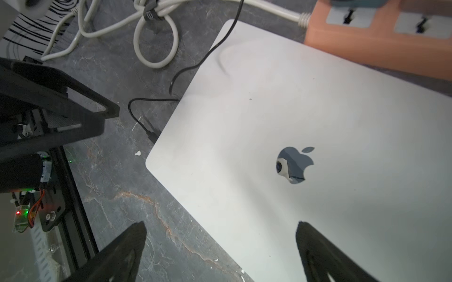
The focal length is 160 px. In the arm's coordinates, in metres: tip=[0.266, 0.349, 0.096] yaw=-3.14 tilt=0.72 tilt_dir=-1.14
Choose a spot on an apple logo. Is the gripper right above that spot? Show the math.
Apple logo: at (295, 163)
Where the gripper would land: (245, 206)
Error right in the image ≈ 0.048 m
Error up in the image ≈ 0.041 m
Image right, in the arm's axes = (cos(yaw), sin(yaw)) = (cos(-3.14), sin(-3.14)) = (-1.000, -0.002)
Image up, in the arm's axes = (-sin(yaw), cos(yaw)) = (0.002, -1.000)
Move = error right × image right + error up × image up = 0.048 × (-1.000, -0.002) + 0.041 × (0.002, -1.000) = (-0.048, -0.041) m
Target = tip + move = (0.266, 0.349) + (-0.048, -0.041) = (0.218, 0.308) m
Distance to move = √((-0.048)² + (-0.041)²) = 0.063 m
Lined up (within 0.02 m)? 0.063 ≥ 0.02, so no
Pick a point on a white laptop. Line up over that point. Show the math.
White laptop: at (269, 97)
Where the gripper would land: (245, 206)
Error right in the image ≈ 0.027 m
Error up in the image ≈ 0.105 m
Image right, in the arm's axes = (cos(yaw), sin(yaw)) = (cos(-3.14), sin(-3.14)) = (-1.000, -0.002)
Image up, in the arm's axes = (-sin(yaw), cos(yaw)) = (0.002, -1.000)
Move = error right × image right + error up × image up = 0.027 × (-1.000, -0.002) + 0.105 × (0.002, -1.000) = (-0.027, -0.105) m
Target = tip + move = (0.266, 0.349) + (-0.027, -0.105) = (0.239, 0.244) m
Distance to move = √((-0.027)² + (-0.105)²) = 0.108 m
Lined up before the move (within 0.02 m)? 0.108 ≥ 0.02, so no
